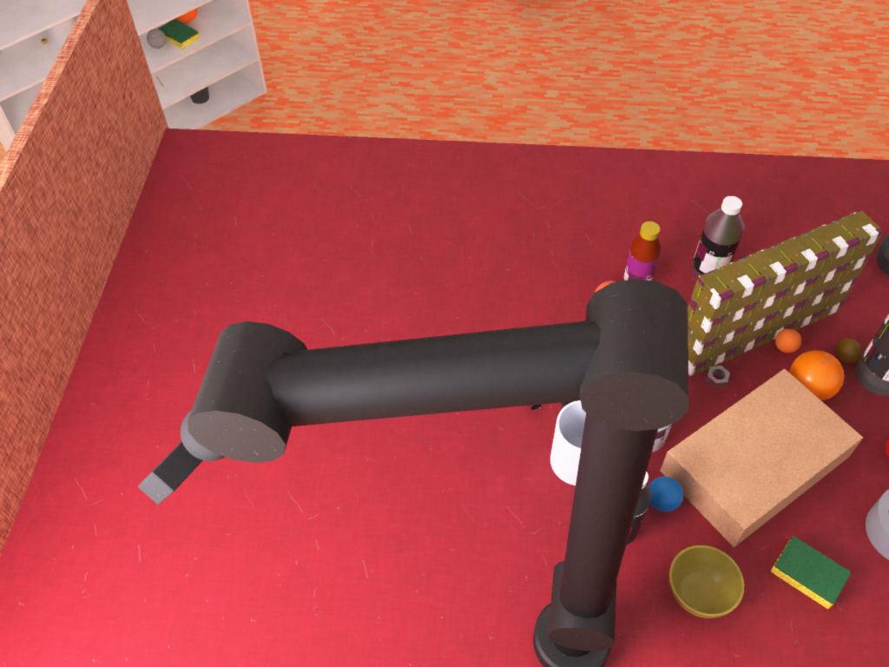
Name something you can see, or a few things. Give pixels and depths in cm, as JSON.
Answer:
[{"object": "box", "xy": [760, 456], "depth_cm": 130.4}]

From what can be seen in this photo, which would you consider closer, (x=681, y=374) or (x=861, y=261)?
(x=681, y=374)

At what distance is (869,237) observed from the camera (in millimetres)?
1369

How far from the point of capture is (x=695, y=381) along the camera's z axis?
1454 millimetres

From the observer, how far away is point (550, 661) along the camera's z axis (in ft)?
3.810

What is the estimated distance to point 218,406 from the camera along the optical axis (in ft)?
2.209

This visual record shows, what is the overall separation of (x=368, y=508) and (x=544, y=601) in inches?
11.25

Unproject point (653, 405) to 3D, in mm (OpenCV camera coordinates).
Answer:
(150, 52, 652)

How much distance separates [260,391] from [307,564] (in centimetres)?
65.7

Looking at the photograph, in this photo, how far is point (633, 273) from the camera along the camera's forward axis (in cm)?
152.4

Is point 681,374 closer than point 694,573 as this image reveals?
Yes

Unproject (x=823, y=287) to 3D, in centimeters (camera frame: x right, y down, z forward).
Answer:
(60.0, -7.2, 143.2)

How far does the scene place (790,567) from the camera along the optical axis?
1.243 meters

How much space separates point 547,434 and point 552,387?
2.457ft

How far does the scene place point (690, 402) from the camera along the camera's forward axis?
4.695ft

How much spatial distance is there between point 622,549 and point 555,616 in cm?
19.7

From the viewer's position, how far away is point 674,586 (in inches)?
48.72

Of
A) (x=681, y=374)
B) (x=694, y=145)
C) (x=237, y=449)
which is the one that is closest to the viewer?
(x=681, y=374)
